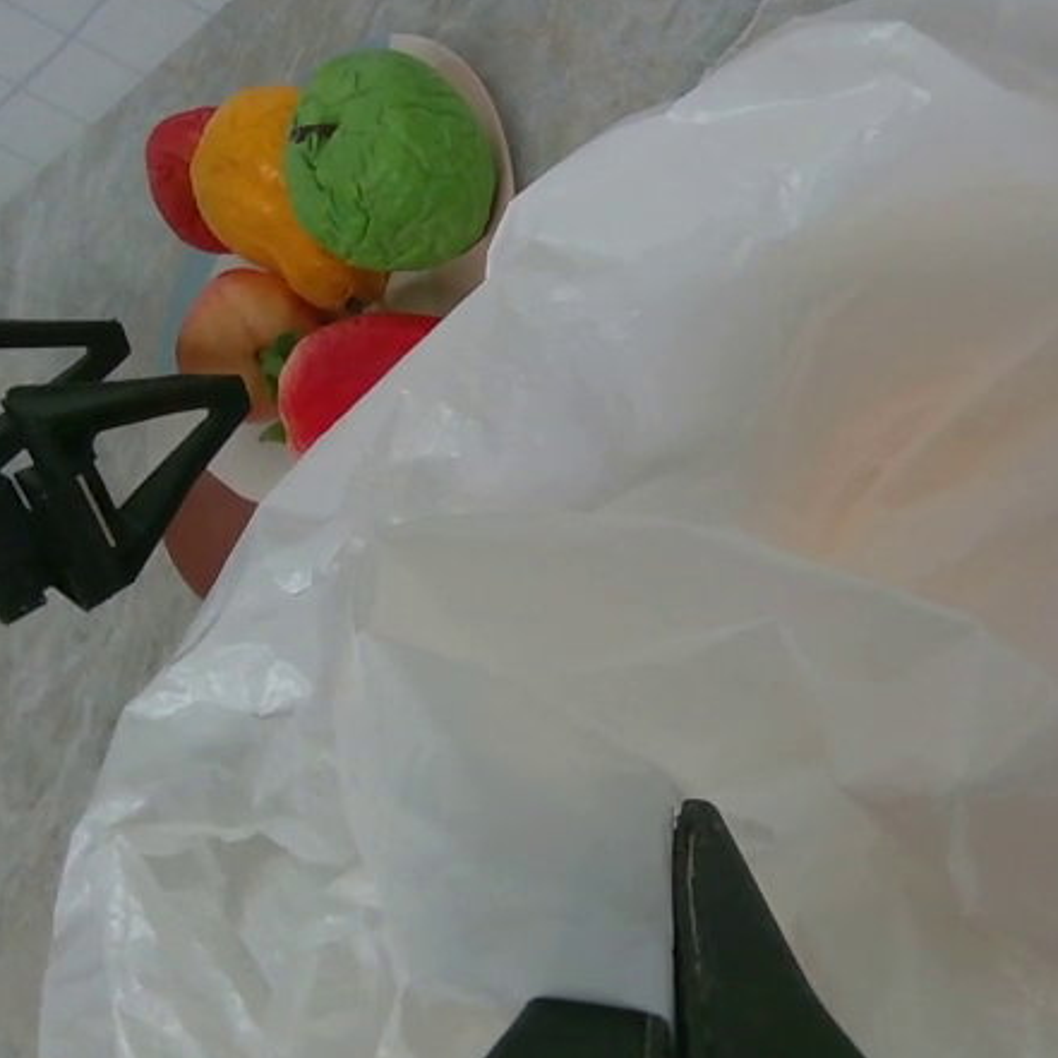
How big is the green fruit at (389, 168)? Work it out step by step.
Actual span ≈ 6.8 cm
Edges: (368, 266), (415, 58)
Apparent span = √((415 − 368)² + (266 − 58)²) = 213 px
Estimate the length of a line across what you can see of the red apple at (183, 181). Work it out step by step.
Actual span ≈ 5.2 cm
Edges: (178, 114), (189, 243)
Apparent span = √((189 − 178)² + (243 − 114)²) = 129 px
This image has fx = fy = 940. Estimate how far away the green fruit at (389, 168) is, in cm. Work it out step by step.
Distance from the camera = focal length × actual span ÷ apparent span = 940 × 6.8 ÷ 213 = 30.0 cm
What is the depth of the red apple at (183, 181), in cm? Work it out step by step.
Distance from the camera = focal length × actual span ÷ apparent span = 940 × 5.2 ÷ 129 = 37.9 cm
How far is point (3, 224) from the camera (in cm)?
68.7
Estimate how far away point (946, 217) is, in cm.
20.5
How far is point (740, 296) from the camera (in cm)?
21.5
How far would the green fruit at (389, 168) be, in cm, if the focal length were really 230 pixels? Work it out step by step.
Distance from the camera = focal length × actual span ÷ apparent span = 230 × 6.8 ÷ 213 = 7.3 cm
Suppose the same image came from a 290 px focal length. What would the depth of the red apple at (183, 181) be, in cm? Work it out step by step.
Distance from the camera = focal length × actual span ÷ apparent span = 290 × 5.2 ÷ 129 = 11.7 cm
